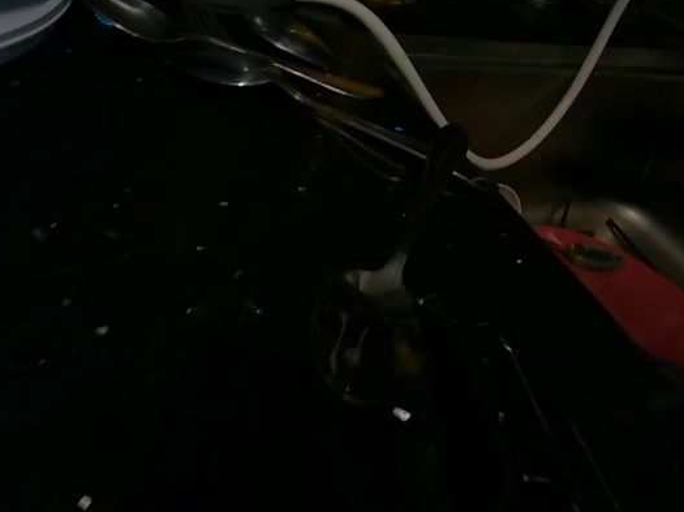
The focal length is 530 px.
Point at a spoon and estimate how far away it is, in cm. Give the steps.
Location: (282, 29)
Endpoints: (257, 14), (332, 61)
Apparent size = √((332 - 257)² + (61 - 14)²) = 89 px
True size ≈ 5.5 cm
Depth = focal length × true size / apparent size = 530 × 5.5 / 89 = 32.8 cm
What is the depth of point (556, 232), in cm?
58.4
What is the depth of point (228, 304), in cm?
18.8
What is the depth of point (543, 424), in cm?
7.5
